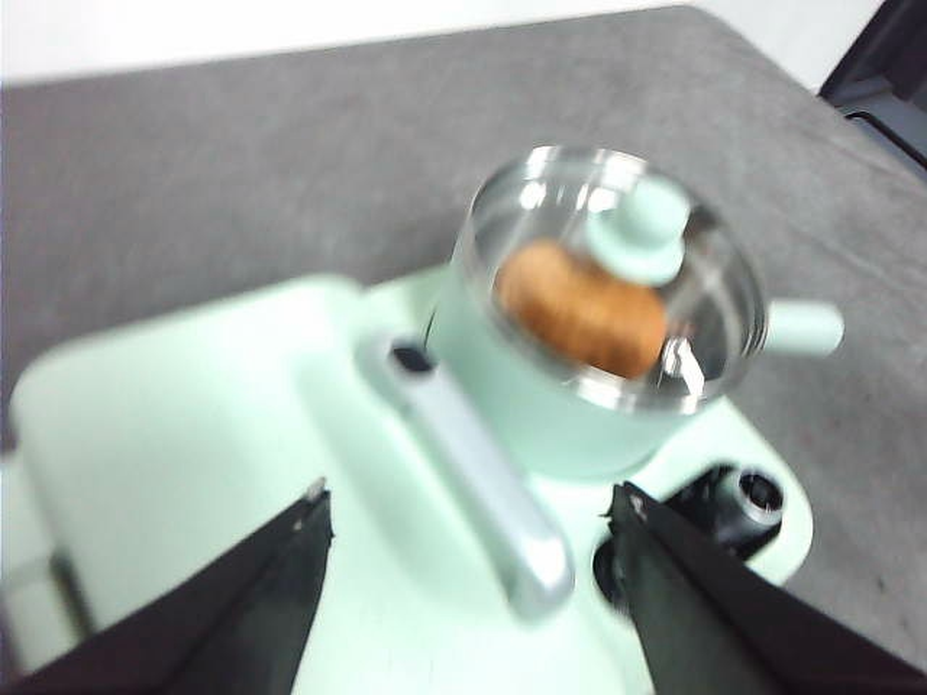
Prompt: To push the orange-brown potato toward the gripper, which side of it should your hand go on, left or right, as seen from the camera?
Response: right

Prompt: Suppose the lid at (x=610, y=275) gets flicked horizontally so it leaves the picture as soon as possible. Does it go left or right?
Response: right

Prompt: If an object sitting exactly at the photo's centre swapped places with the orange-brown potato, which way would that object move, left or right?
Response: right

